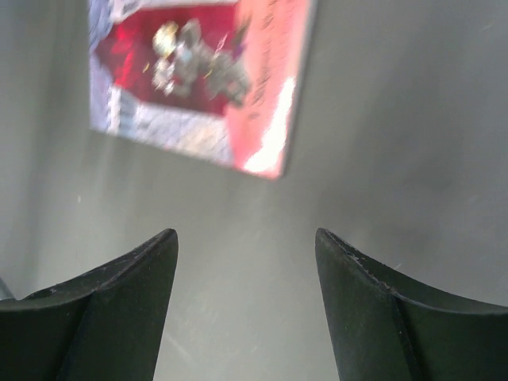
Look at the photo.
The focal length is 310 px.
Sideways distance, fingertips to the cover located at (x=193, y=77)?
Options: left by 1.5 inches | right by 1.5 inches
left by 1.5 inches
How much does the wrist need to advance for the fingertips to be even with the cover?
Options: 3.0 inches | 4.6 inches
4.6 inches
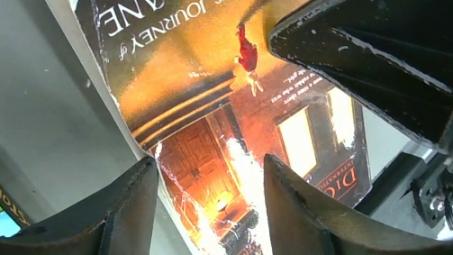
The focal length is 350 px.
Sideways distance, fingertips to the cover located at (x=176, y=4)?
Left by 0.5 inches
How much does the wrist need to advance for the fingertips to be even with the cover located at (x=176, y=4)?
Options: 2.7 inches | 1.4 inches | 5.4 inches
1.4 inches
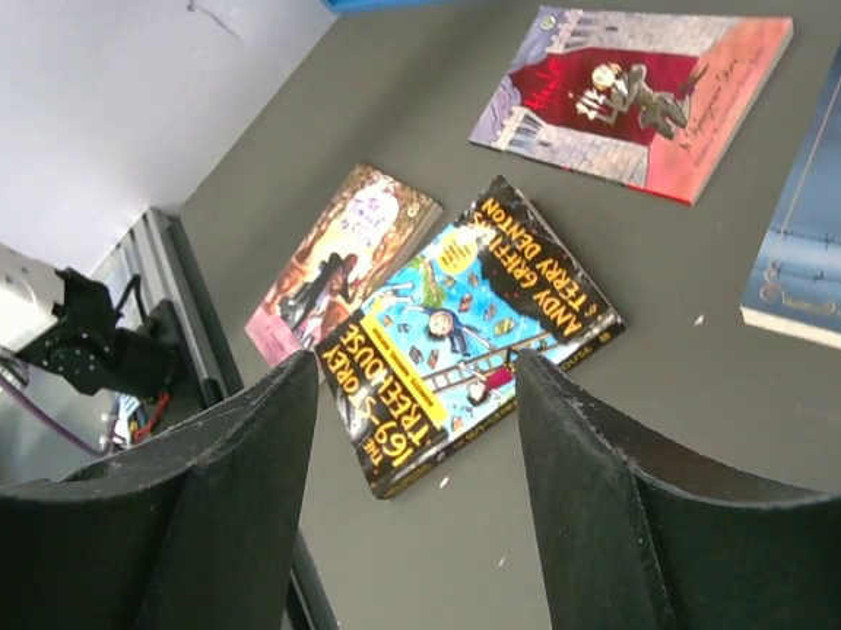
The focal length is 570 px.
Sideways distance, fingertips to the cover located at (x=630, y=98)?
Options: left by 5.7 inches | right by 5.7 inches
right by 5.7 inches
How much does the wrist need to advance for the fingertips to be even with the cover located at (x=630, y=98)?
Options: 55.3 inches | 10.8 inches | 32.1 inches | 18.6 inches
10.8 inches
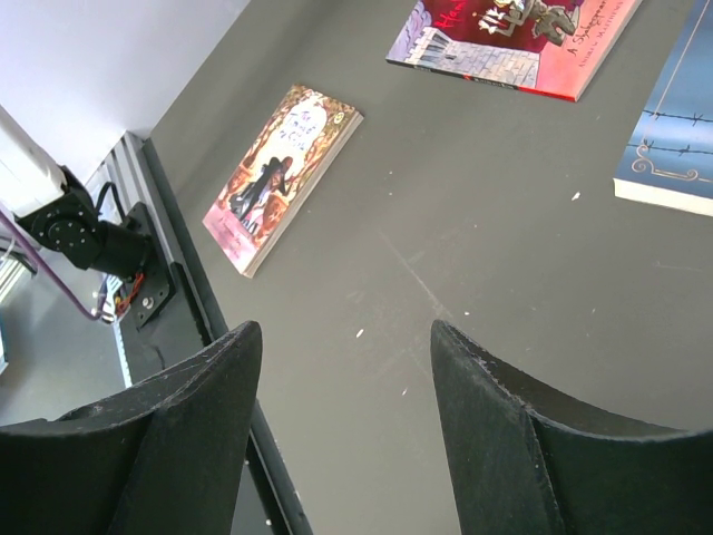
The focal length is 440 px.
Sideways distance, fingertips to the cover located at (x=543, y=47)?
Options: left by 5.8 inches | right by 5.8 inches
right by 5.8 inches
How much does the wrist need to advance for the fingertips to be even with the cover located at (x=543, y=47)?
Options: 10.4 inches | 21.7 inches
10.4 inches
